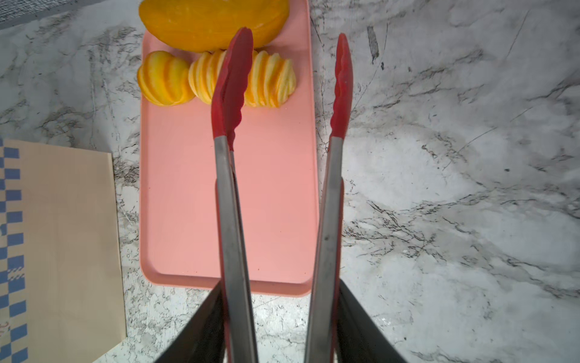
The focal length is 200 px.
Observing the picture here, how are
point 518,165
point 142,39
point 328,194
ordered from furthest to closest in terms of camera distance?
point 142,39
point 518,165
point 328,194

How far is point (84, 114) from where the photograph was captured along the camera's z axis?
0.37 meters

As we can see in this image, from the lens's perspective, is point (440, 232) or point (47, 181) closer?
point (440, 232)

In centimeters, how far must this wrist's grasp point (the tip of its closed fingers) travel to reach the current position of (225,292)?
2.5

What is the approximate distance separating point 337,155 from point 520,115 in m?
0.26

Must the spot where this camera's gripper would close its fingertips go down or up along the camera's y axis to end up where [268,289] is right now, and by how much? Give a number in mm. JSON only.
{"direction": "down", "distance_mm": 86}

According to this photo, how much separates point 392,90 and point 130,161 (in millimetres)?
403

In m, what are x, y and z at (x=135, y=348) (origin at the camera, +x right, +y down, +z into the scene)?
(-0.224, 0.251, 0.312)

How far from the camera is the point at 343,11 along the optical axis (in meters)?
0.27

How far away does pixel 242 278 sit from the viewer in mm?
85

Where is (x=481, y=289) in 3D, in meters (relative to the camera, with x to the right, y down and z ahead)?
(0.212, 0.114, 0.214)

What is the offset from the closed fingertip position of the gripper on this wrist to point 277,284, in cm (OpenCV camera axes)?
(-0.5, 8.2, 16.8)

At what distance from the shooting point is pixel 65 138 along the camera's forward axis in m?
0.38

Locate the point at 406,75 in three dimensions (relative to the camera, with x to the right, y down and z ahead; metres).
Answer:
(0.151, -0.112, 0.244)

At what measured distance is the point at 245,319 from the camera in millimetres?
80

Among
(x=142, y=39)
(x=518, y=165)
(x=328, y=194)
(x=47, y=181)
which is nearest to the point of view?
(x=328, y=194)

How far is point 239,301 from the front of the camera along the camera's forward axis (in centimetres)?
8.2

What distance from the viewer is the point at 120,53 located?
0.36 m

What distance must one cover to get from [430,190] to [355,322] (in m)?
0.22

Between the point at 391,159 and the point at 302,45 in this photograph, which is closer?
the point at 391,159

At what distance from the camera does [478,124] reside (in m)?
0.22

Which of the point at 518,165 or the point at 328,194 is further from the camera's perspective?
the point at 518,165

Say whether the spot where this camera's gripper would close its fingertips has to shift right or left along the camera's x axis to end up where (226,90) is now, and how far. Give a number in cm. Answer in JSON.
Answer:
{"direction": "left", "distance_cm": 3.2}

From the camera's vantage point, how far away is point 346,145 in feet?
0.84

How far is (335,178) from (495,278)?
25.0 cm

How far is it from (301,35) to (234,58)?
18.9 centimetres

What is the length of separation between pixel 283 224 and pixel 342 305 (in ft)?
0.62
